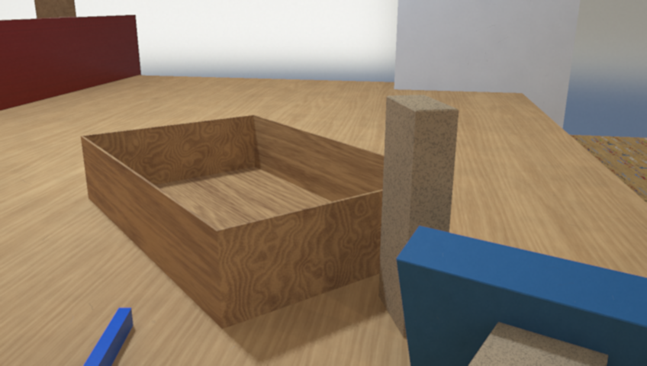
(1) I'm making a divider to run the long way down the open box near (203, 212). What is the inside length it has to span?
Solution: 31.7 centimeters
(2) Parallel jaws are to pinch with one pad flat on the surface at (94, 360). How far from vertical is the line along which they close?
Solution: 0°
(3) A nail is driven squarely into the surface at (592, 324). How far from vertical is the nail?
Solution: 71°
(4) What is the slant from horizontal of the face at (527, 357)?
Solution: 0°
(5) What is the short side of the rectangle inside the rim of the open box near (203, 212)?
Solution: 20.5 centimeters
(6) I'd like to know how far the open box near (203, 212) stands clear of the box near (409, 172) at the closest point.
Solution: 2.8 centimeters
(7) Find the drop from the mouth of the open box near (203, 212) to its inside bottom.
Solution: 6.8 centimeters
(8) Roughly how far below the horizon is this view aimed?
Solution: 18°
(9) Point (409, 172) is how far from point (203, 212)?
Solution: 29.6 centimeters
